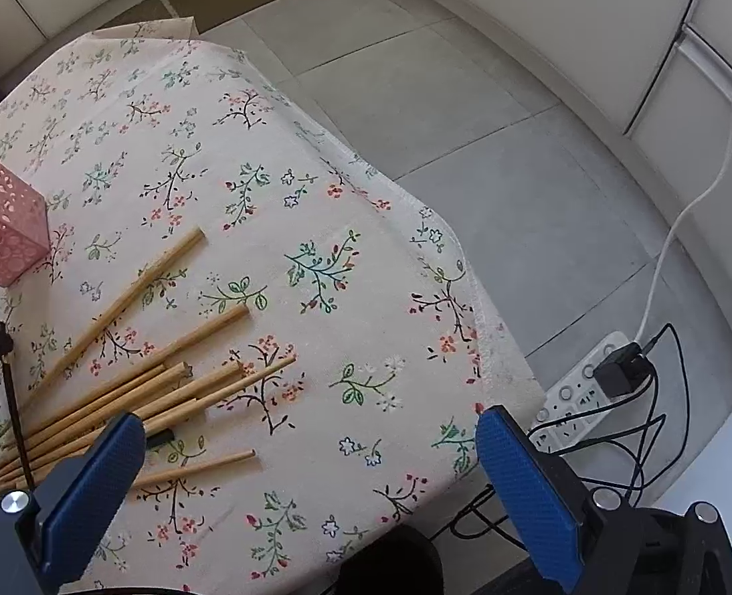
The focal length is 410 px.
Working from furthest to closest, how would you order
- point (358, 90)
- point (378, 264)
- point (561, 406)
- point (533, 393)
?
point (358, 90) > point (561, 406) > point (378, 264) > point (533, 393)

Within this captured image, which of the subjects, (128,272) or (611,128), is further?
(611,128)

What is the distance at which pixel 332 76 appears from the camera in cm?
66.0

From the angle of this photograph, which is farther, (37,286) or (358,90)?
(358,90)

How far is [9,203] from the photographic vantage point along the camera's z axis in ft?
0.759

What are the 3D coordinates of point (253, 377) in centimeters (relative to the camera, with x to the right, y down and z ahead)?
(-6.2, 4.5, 22.3)

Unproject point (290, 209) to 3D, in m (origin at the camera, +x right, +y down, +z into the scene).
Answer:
(-0.049, -0.058, 0.263)

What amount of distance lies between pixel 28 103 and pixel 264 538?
1.799 ft

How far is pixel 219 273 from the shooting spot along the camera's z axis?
0.252 meters

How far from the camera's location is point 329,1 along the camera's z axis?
29.60 inches

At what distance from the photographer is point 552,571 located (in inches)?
2.66

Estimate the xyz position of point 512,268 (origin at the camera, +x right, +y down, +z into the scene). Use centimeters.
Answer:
(19.5, -3.9, 52.3)

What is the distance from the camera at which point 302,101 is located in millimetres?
644

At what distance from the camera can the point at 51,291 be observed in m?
0.260

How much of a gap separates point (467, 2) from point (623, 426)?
0.735 meters

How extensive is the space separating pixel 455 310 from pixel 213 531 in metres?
0.191

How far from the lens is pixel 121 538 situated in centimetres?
19.7

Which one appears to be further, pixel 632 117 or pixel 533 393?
pixel 632 117

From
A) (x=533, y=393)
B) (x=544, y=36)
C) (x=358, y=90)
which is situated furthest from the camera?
(x=358, y=90)

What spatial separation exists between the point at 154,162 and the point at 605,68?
57.1cm

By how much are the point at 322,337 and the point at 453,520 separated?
335 millimetres

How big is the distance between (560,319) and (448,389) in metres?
0.347

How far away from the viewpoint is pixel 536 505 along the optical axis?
0.080m
